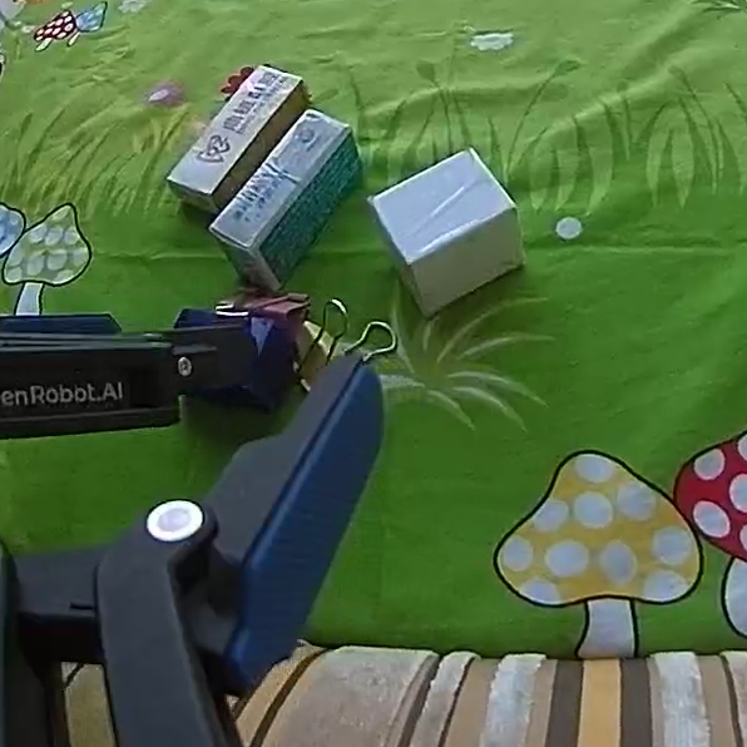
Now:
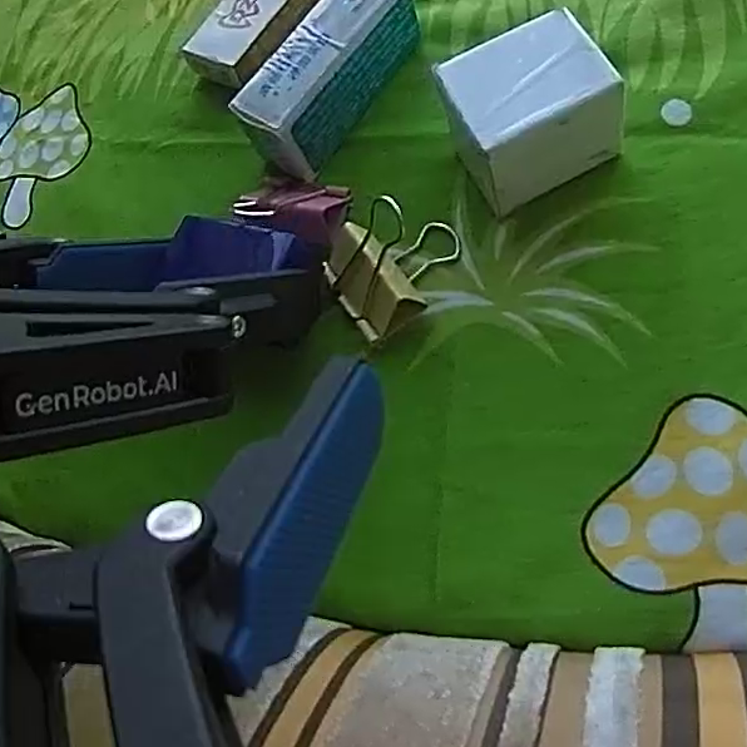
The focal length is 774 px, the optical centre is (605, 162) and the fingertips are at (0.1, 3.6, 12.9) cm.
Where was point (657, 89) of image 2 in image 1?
[553, 209]
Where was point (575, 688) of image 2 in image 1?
[485, 678]
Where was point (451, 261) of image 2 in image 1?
[389, 351]
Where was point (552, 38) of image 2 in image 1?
[462, 172]
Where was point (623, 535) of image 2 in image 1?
[526, 561]
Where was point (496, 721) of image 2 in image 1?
[420, 700]
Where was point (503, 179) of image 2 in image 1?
[425, 286]
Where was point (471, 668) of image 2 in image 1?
[404, 664]
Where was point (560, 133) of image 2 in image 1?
[470, 248]
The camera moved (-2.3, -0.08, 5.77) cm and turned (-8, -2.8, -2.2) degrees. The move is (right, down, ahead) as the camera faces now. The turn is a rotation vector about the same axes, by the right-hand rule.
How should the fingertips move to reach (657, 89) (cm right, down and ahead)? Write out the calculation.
Match in image 1: (553, 209)
Lens distortion: small
With the camera's turn undone = (553, 209) rotated by (8, 2.8, 2.2) degrees = (591, 99)
Disparity in x = 591 - 657 = -66 px
Pixels from centre = 591 - 605 = -14 px
Depth = (focal length * move right - pixels from centre * move ahead) / disparity = (774 * (-2.3) - (-14) * 5.77) / (-66) = (-1780.2 - (-80.78)) / (-66) = -1699.42 / (-66) = 25.7 cm
Right of the camera = (x - centre x) * depth / focal length = (657 - 605) * 25.7 / 774 = 1.7 cm
Down from the camera = (y - centre y) * depth / focal length = (89 - 162) * 25.7 / 774 = -2.4 cm
From the fingertips = (right, down, depth) - fingertips = (1.7, -2.4, 25.7) - (0.1, 3.6, 12.9) = (1.6, -6.0, 12.8) cm
Between the fingers? no
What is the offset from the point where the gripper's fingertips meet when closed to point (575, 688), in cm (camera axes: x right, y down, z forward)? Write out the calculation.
Match in image 1: (485, 678)
Lens distortion: large, but it has little effect on this depth
With the camera's turn undone = (485, 678) rotated by (8, 2.8, 2.2) degrees = (515, 528)
Disparity in y = 528 - 688 = -160 px
Pixels from centre = 528 - 162 = 366 px
Depth = (focal length * move down - pixels from centre * move ahead) / disparity = (774 * (-0.08) - 366 * 5.77) / (-160) = (-61.92 - 2111.82) / (-160) = -2173.74 / (-160) = 13.6 cm
Right of the camera ~ -0.6 cm
Down from the camera ~ 11.2 cm
From the fingertips = (right, down, depth) - fingertips = (-0.6, 11.2, 13.6) - (0.1, 3.6, 12.9) = (-0.7, 7.6, 0.7) cm
Between the fingers? no
